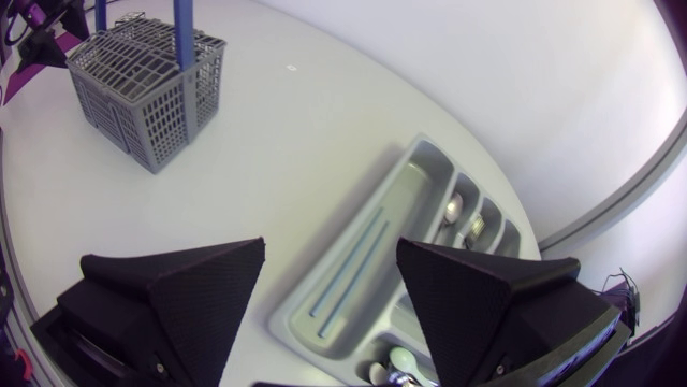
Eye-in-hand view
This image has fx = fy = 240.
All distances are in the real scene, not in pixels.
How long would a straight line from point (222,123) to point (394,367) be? 15.1 inches
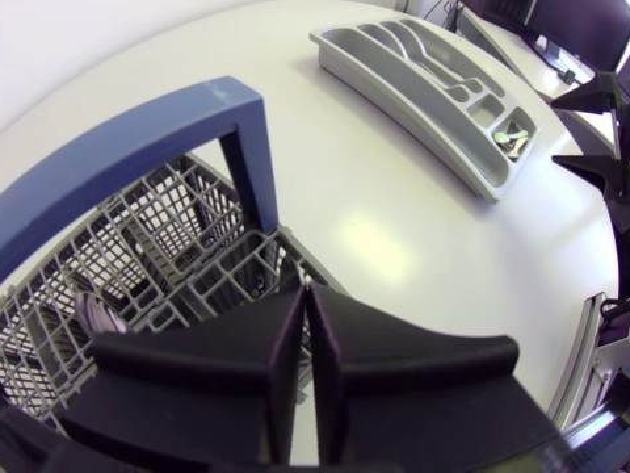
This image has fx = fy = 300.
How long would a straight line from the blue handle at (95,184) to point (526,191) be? 19.5 inches
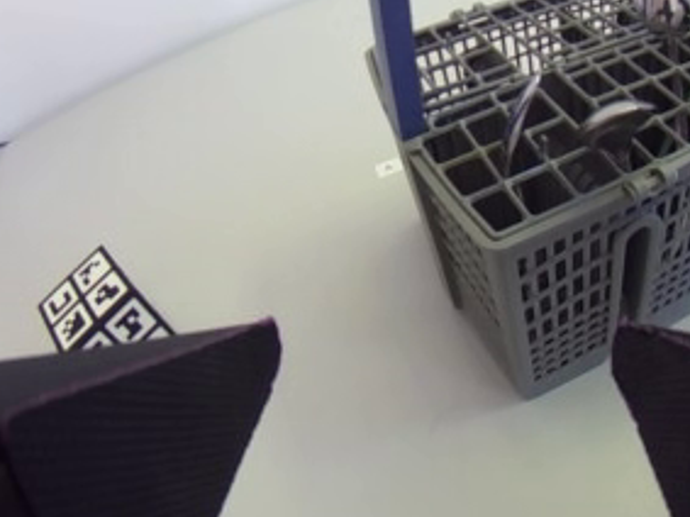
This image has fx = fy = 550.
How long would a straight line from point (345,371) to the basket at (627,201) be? 7.0 inches
